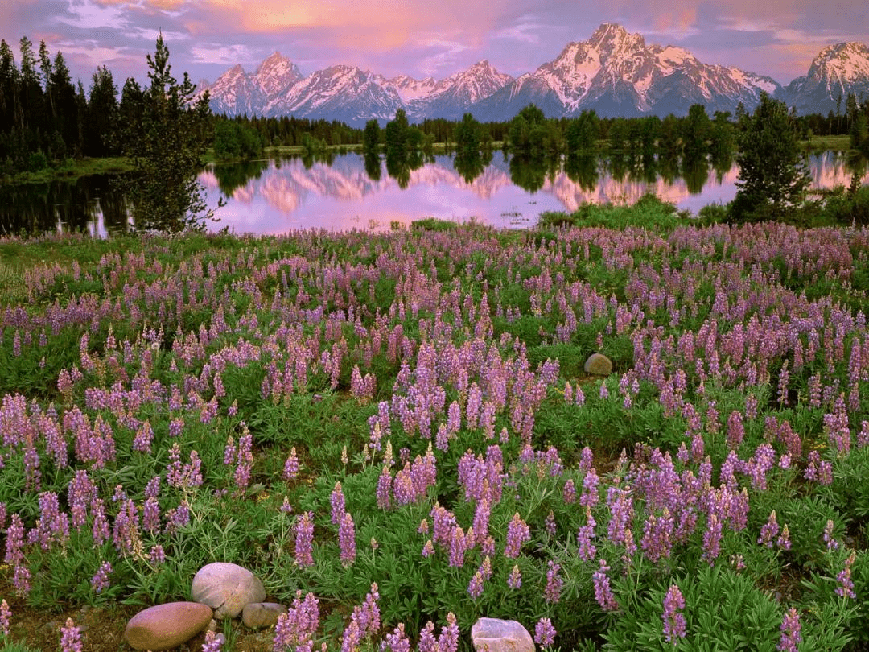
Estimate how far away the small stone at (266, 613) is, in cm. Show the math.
Edge pixels: (242, 611), (286, 611)
True size ≈ 33.9 cm
Apparent size = 286 - 242 = 44 px
Focal length ≈ 630 px
Depth = focal length × true size / apparent size = 630 × 33.9 / 44 = 485.4 cm
